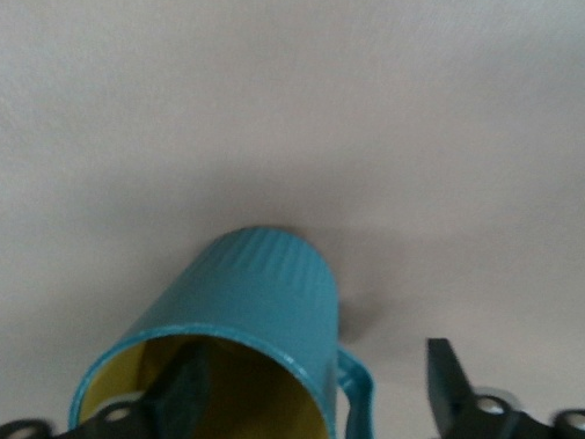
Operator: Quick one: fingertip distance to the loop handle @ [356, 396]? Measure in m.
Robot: 0.052 meters.
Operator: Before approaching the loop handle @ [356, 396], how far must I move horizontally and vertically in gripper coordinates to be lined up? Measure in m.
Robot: 0.015 meters to the right, 0.037 meters down.
